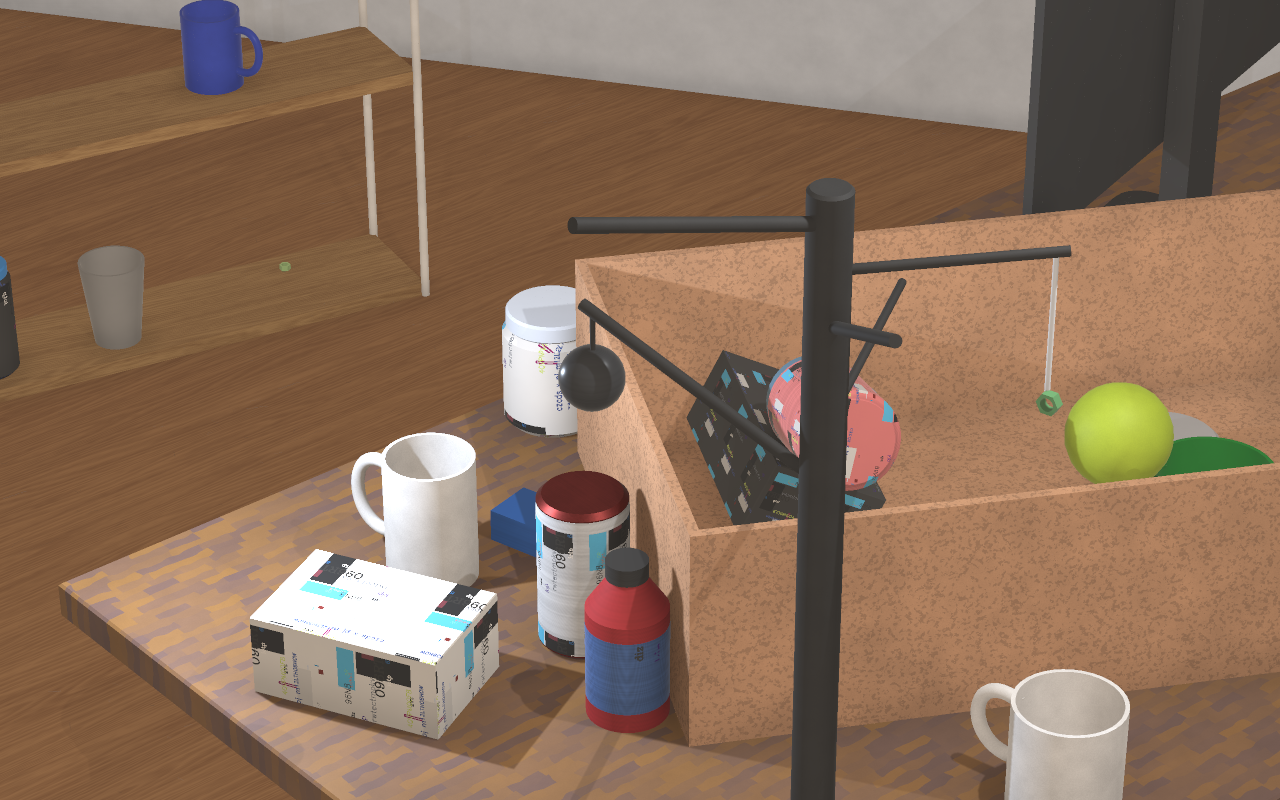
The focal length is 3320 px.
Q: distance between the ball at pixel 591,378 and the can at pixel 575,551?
1 foot.
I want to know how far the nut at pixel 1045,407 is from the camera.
6 feet.
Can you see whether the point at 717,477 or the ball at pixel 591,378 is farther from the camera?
The point at 717,477.
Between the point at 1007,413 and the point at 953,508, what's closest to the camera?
The point at 953,508.
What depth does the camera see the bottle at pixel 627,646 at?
7 feet.
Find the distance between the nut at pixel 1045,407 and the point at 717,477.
2 feet.
